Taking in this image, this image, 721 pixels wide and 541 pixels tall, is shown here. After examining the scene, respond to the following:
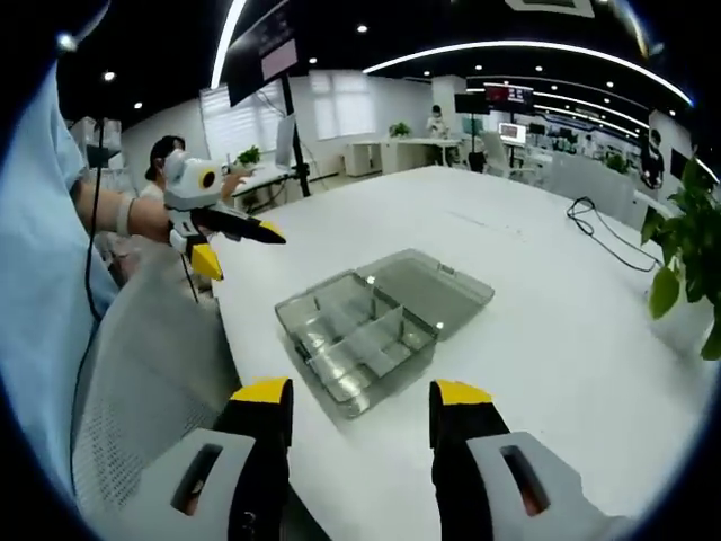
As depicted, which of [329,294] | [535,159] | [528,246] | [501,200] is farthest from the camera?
[535,159]

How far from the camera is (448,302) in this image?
28.6cm

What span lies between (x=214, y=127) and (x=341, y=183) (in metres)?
2.978

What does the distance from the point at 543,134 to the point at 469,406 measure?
23.458ft

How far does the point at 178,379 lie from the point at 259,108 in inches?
208.46

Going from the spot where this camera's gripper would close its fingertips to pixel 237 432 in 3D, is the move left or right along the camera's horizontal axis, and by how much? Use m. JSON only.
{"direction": "left", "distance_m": 0.045}

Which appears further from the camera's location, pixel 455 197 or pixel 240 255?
pixel 455 197

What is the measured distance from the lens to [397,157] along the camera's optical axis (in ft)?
11.732

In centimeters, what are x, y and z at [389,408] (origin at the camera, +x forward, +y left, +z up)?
(20.7, -2.7, -13.0)

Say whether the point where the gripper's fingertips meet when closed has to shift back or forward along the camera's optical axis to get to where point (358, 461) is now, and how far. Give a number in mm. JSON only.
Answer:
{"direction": "forward", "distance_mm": 38}

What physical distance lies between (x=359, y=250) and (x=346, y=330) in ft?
0.691

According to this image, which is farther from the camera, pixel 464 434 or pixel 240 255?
pixel 240 255

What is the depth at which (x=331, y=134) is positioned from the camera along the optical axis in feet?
14.754

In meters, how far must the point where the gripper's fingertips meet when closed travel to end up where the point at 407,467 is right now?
0.113

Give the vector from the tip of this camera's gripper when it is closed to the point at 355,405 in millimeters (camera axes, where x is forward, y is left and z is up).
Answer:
(71, 9, -57)

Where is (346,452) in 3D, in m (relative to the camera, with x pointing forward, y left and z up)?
(0.172, 0.013, -0.160)

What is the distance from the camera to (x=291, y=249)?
20.42 inches

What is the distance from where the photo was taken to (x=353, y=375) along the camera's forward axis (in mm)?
244

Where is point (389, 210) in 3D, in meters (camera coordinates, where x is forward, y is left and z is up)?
(0.651, -0.079, 0.185)

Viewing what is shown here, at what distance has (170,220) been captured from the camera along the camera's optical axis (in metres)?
0.225

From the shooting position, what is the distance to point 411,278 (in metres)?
0.336

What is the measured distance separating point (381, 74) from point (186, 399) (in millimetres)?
6407

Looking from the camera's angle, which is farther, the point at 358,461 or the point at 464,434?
the point at 358,461

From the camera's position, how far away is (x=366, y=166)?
15.140ft

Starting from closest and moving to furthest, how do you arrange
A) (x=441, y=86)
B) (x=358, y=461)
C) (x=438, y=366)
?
(x=358, y=461), (x=438, y=366), (x=441, y=86)

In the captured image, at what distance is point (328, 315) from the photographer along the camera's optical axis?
0.328 meters

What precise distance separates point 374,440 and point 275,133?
5243 mm
